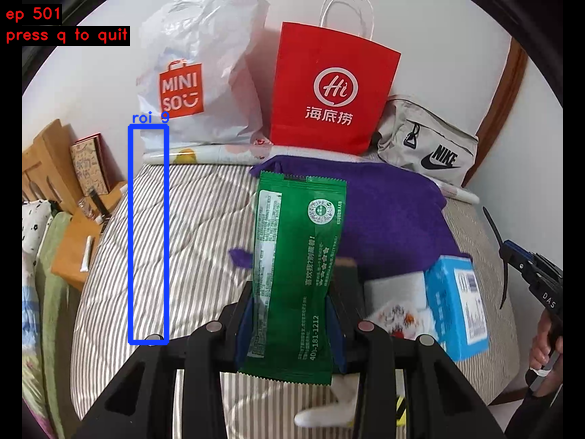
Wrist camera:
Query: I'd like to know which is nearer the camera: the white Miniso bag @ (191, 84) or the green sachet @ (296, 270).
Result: the green sachet
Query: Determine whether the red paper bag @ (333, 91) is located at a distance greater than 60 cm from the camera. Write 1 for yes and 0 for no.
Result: 0
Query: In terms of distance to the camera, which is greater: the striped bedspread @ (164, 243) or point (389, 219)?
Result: point (389, 219)
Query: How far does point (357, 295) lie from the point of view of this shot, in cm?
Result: 19.3 cm
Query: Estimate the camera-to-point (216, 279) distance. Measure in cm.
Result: 24.4 cm
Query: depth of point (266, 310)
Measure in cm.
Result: 10.5 cm
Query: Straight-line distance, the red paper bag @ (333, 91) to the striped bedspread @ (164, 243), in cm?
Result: 39.0 cm
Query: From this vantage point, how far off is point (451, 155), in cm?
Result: 37.9 cm
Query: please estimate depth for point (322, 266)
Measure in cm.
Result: 10.3 cm
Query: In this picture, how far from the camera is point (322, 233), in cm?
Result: 10.3 cm
